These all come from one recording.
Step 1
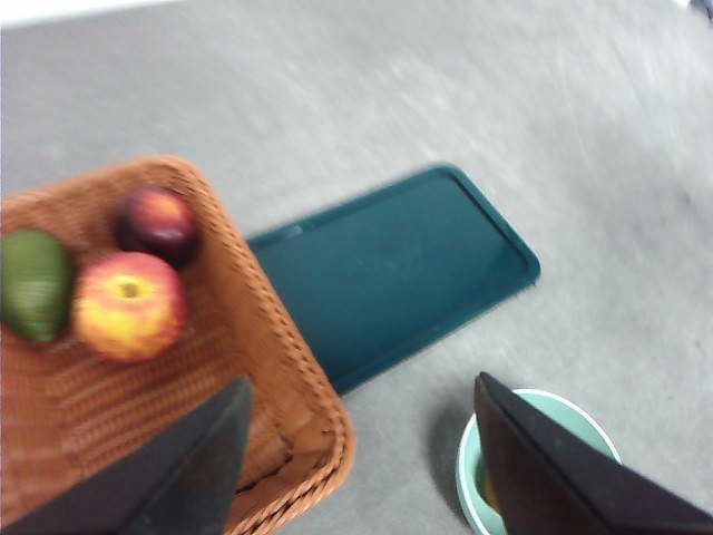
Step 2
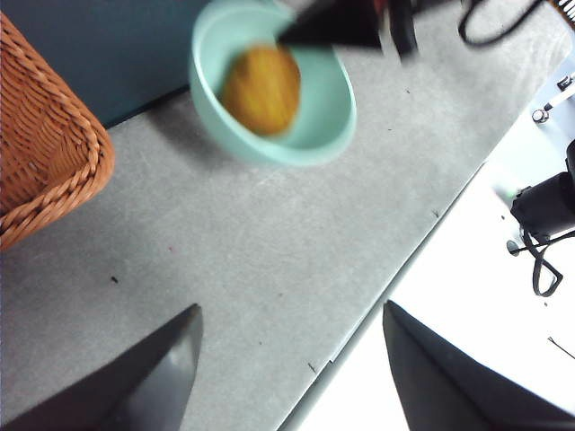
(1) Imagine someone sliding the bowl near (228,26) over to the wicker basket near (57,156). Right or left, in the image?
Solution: left
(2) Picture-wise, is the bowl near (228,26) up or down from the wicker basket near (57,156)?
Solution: up
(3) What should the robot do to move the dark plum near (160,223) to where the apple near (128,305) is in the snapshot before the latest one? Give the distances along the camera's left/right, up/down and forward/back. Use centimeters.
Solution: left: 0.2 cm, down: 5.7 cm, back: 4.4 cm
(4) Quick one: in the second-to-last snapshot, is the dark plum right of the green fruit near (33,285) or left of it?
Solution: right
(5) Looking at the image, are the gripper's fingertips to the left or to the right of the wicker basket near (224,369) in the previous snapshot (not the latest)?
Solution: right
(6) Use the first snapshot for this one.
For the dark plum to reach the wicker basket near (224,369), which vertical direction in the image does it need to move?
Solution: down
